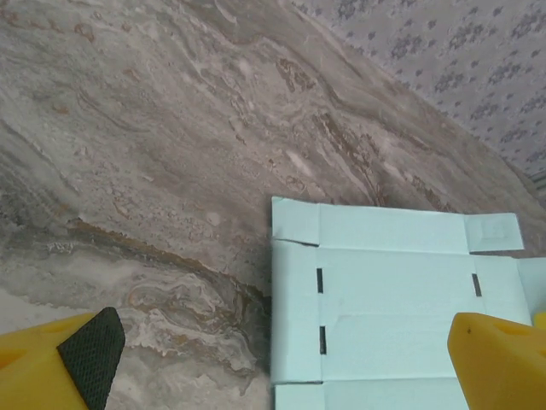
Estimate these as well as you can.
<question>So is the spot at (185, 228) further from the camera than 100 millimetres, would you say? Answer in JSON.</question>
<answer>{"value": true}</answer>
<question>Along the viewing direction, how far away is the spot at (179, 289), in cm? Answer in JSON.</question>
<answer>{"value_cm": 21.1}</answer>
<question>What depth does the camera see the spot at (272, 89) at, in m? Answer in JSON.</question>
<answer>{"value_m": 0.345}</answer>
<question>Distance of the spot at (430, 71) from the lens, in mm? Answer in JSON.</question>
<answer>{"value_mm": 563}</answer>
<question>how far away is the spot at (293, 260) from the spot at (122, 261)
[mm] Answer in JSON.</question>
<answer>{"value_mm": 117}</answer>
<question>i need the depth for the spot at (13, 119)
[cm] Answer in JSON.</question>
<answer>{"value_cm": 19.4}</answer>
